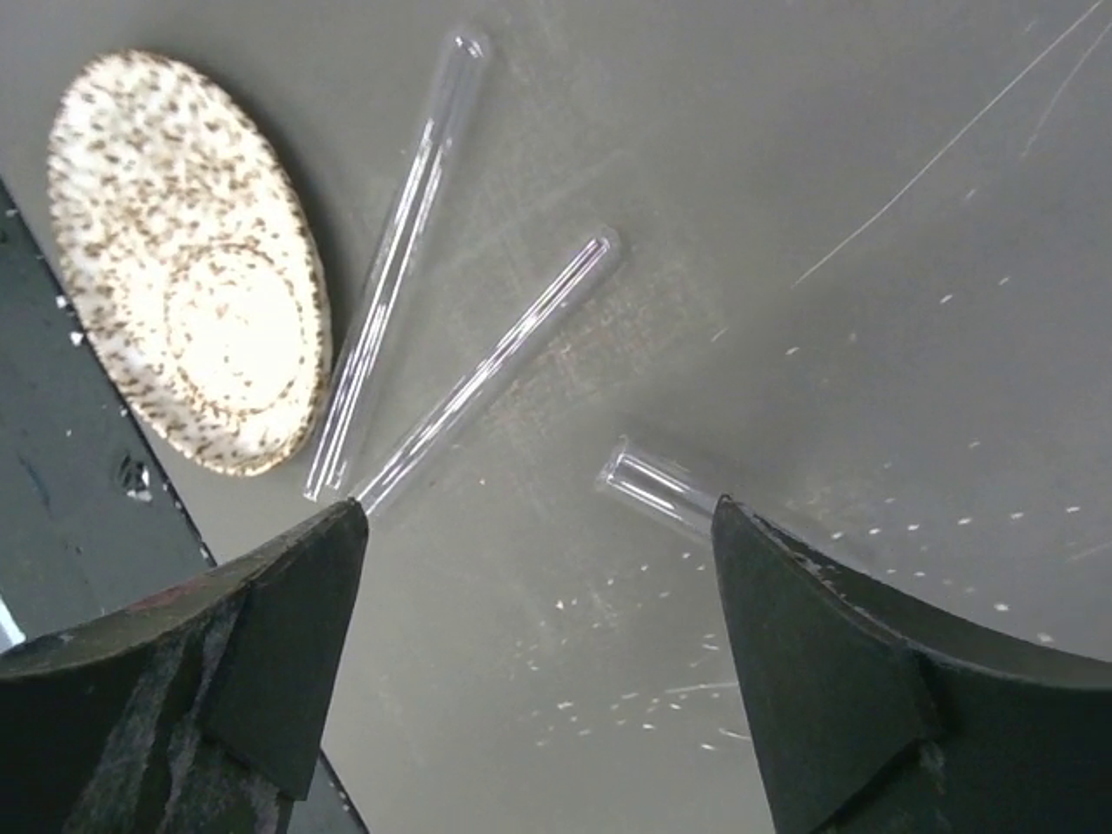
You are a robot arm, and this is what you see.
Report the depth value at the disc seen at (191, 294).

27.2 centimetres

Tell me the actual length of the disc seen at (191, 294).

17.3 centimetres

